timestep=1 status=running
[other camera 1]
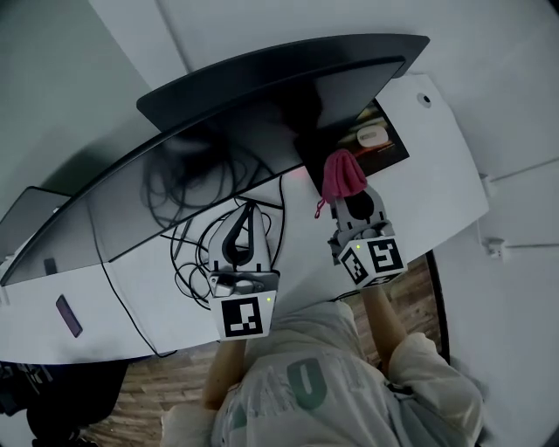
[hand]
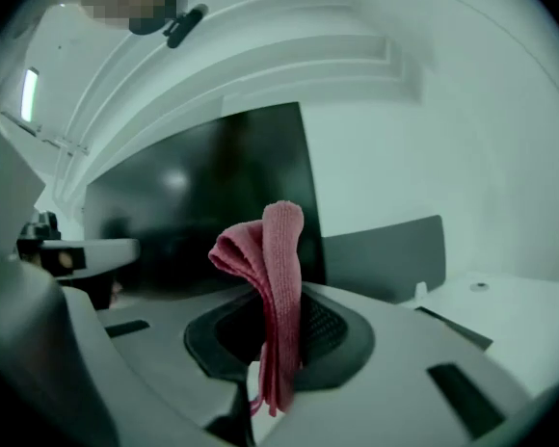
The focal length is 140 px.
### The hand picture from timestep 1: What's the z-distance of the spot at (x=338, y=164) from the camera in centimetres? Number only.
48.4

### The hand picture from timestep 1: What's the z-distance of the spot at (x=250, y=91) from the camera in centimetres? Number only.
58.5

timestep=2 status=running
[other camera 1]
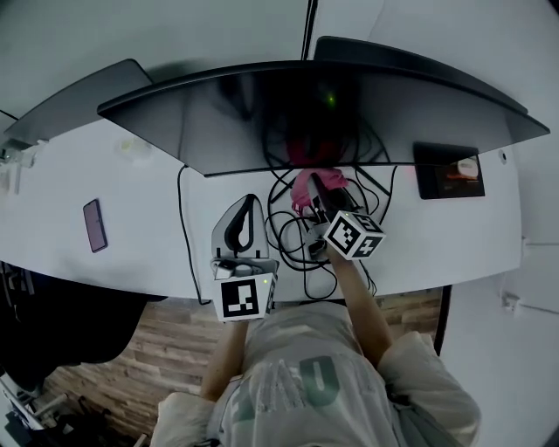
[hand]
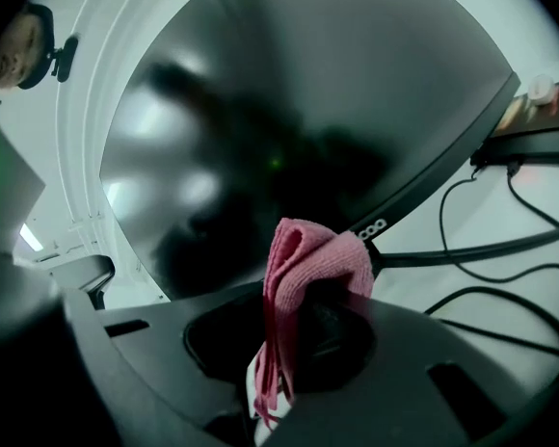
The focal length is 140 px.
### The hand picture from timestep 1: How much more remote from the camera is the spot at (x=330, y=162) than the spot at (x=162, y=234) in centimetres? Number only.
31.1

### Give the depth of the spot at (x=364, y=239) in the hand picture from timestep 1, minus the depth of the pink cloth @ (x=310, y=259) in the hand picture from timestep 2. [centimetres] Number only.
30.5

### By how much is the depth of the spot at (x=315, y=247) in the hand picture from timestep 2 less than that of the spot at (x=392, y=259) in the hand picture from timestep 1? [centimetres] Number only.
28.4

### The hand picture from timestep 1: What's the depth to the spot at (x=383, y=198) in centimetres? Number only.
44.8

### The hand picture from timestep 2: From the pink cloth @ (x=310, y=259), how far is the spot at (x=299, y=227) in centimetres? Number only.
1.9

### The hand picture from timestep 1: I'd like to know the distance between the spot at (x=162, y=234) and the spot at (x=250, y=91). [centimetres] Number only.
81.5

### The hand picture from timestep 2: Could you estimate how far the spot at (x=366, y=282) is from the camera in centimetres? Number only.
7.9

